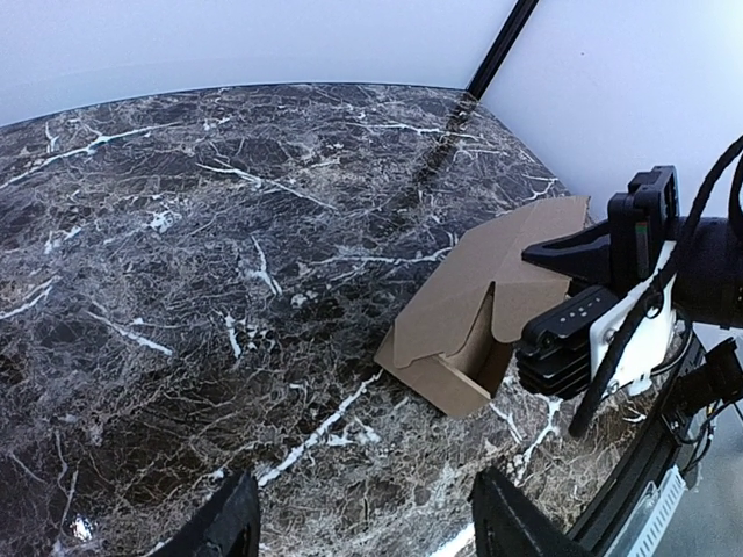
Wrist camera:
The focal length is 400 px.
How far in front of the tool tip does the cardboard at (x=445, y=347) sit along the approach axis, ignoring sideways offset? (in mm) Tell me briefly.
=> About 155 millimetres along the axis.
Should the TCP slide left or right to align with the cardboard? Tell me briefly.
=> I'm going with right.
